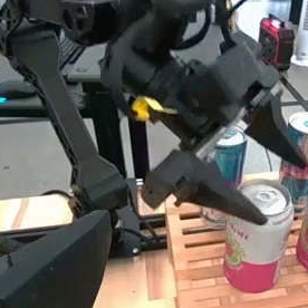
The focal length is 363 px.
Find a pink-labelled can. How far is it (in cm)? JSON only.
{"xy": [254, 236], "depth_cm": 34.8}
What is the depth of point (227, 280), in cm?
41.6
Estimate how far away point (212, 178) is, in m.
0.290
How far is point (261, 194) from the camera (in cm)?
36.2
